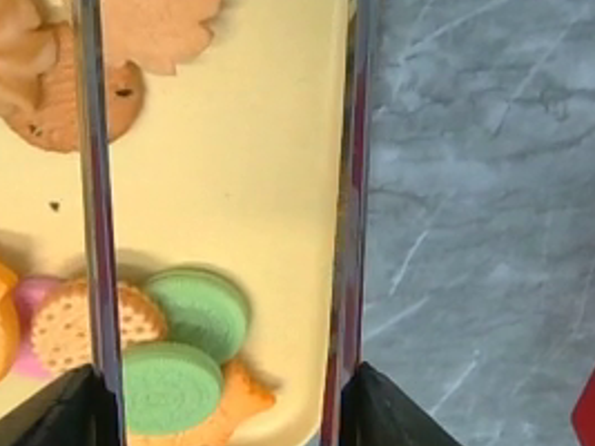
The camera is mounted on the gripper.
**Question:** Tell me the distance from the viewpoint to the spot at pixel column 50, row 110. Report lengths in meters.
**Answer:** 0.261 meters.

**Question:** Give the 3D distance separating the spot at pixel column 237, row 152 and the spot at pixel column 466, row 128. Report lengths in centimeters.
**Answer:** 7.4 centimeters.

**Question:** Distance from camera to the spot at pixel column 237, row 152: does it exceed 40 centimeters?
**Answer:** No.

